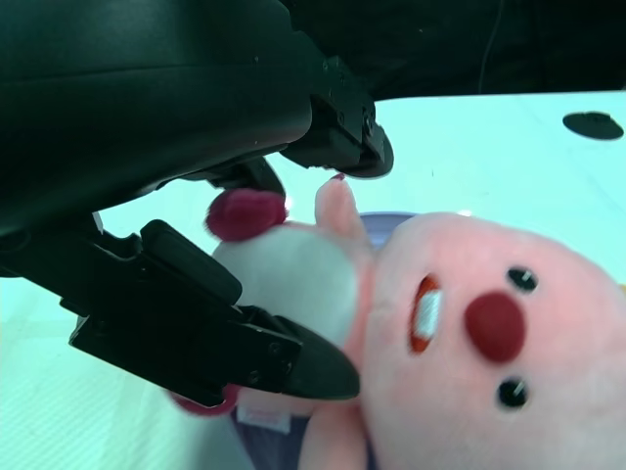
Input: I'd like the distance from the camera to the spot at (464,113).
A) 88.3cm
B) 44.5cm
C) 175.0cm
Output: B
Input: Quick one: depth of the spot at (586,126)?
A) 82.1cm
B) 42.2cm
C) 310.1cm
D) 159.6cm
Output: B
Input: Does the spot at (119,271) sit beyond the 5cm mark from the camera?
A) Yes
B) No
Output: A
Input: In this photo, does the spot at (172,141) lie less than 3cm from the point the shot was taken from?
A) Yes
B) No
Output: B
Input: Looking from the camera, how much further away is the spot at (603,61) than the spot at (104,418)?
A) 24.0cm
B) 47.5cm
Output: B
